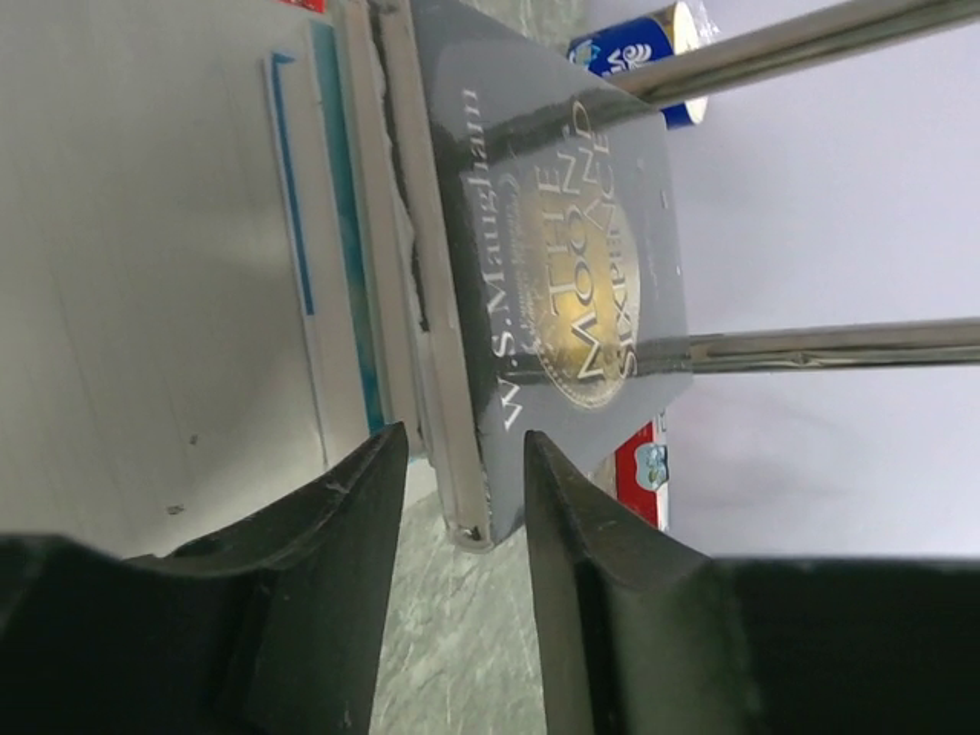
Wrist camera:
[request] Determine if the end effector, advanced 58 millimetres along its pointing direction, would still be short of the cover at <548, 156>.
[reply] yep
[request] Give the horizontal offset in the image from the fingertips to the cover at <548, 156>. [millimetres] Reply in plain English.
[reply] 26 millimetres to the right.
